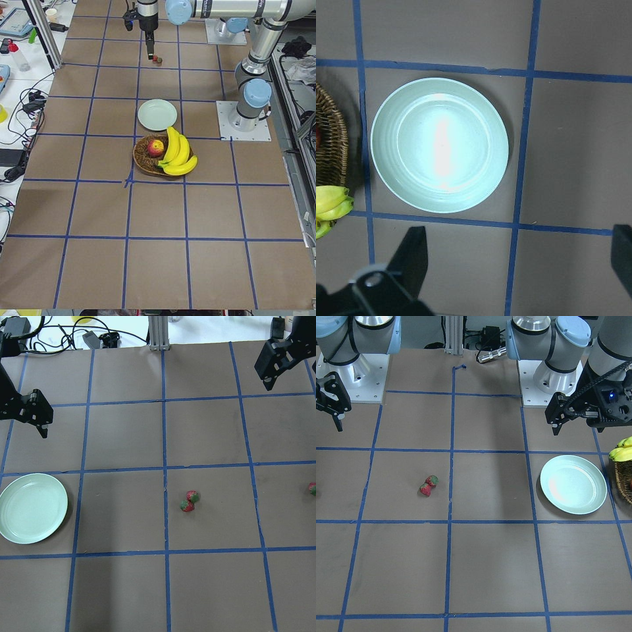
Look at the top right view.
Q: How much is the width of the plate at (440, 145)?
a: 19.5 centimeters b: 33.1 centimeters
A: a
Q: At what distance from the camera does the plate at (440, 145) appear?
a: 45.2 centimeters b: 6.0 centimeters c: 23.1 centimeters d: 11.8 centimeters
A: a
